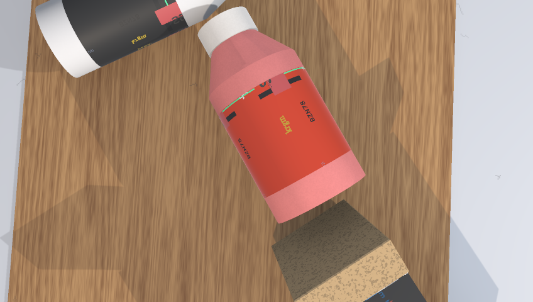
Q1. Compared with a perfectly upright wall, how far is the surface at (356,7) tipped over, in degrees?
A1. 90

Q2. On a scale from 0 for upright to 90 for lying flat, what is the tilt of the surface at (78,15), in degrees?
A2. 88

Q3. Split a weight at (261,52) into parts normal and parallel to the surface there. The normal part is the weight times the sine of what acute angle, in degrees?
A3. 54

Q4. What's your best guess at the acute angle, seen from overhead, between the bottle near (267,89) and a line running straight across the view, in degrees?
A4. 61

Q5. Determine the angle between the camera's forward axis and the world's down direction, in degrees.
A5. 4

